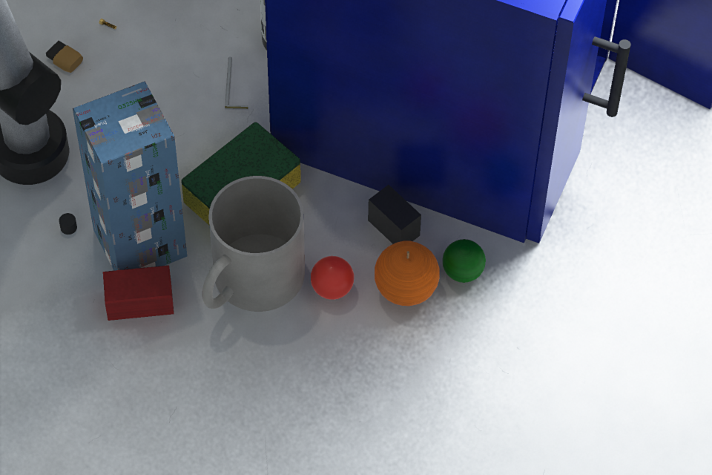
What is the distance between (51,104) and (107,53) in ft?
0.59

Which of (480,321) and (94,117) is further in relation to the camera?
(480,321)

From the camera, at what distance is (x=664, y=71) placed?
224.1cm

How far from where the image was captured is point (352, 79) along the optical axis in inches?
80.61

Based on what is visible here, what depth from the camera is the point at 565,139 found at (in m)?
2.07

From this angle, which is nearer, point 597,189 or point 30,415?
point 30,415

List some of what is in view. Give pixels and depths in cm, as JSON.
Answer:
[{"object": "box", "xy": [131, 179], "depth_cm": 199.1}, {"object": "mug", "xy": [255, 228], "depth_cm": 214.7}]

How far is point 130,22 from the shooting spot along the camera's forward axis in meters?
2.30

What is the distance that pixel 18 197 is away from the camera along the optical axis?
2181mm

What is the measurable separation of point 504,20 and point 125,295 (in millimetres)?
473

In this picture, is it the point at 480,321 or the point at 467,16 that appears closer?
the point at 467,16

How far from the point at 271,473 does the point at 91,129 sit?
1.189 feet

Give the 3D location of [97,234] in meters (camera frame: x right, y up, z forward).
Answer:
(-0.258, 0.003, 2.146)

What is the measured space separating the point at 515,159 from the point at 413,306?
18.6 centimetres

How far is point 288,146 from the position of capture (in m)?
2.19

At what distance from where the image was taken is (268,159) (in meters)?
2.16

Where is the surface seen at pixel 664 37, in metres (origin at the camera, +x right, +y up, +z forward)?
(0.315, 0.204, 2.198)

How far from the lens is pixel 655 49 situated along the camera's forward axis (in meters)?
2.22
